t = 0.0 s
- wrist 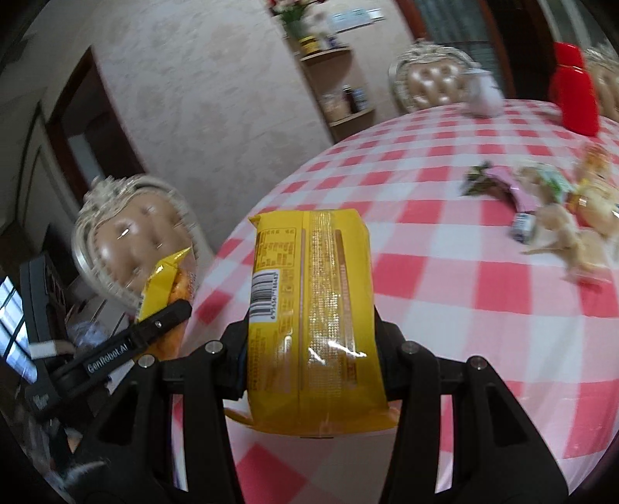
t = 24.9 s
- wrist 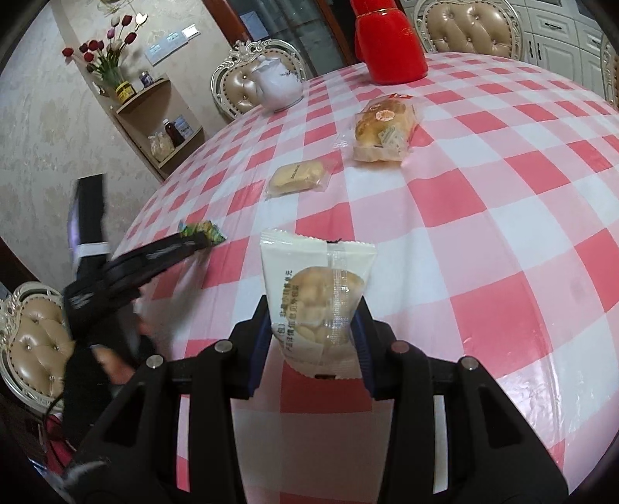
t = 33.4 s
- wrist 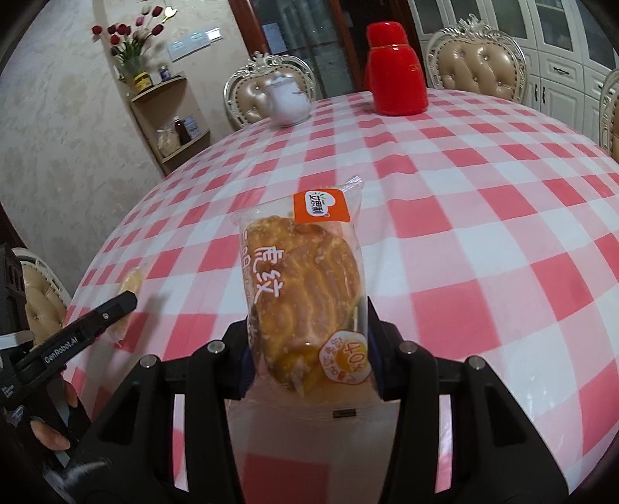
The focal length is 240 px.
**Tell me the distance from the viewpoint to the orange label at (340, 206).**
about 4.3 inches

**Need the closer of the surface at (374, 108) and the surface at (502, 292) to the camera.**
the surface at (502, 292)

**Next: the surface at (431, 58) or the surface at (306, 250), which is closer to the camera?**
the surface at (306, 250)

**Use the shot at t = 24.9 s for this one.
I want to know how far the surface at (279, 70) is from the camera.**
about 18.7 inches

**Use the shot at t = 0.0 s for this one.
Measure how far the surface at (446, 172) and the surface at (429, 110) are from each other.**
about 22.7 inches

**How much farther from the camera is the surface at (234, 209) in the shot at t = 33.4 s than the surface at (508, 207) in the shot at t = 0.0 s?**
4.7 inches

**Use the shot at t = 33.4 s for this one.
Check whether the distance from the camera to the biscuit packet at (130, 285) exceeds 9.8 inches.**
no

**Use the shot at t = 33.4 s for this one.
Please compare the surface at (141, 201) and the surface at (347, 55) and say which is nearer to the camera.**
the surface at (141, 201)

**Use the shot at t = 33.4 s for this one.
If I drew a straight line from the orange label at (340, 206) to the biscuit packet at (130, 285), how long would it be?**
about 7.8 inches

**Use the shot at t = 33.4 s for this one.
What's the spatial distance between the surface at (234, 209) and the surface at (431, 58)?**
about 46.2 inches

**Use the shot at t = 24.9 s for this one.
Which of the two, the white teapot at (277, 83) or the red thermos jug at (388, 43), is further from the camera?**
the white teapot

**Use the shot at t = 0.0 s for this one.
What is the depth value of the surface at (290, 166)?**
about 42.6 inches

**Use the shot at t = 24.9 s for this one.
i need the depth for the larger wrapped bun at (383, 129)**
about 8.2 inches

